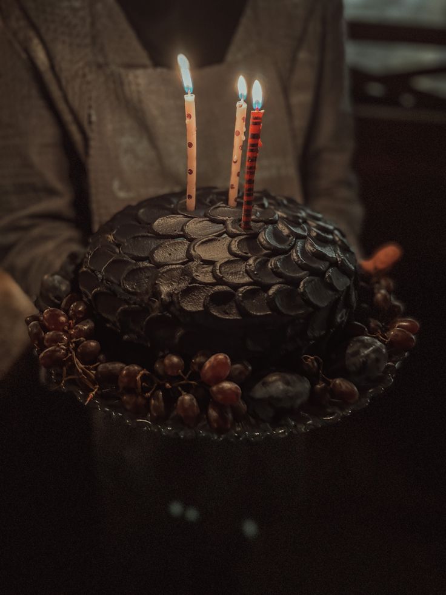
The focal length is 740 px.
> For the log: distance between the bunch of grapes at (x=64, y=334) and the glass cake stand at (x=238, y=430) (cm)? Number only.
14.5
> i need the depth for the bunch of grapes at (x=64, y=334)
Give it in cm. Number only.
53.3
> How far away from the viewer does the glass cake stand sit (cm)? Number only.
49.6
